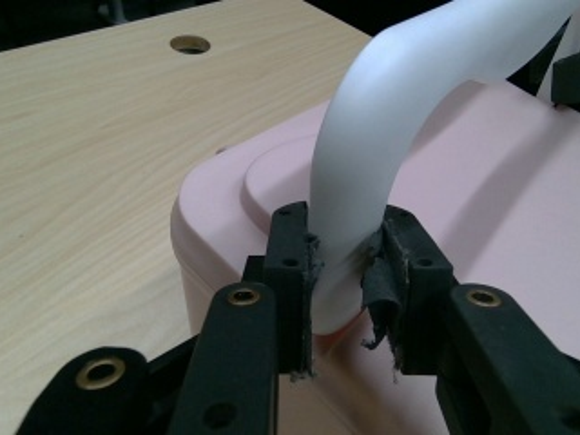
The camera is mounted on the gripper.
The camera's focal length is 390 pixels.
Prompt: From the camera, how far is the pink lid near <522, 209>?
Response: 170 mm

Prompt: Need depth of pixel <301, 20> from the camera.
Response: 592 mm

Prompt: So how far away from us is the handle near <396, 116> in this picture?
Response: 81 mm

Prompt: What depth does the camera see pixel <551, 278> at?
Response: 143 mm

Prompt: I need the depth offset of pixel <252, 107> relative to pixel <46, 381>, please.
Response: 200 mm

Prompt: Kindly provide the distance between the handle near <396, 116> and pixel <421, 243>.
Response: 28 mm

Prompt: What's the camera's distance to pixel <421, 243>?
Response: 84 mm

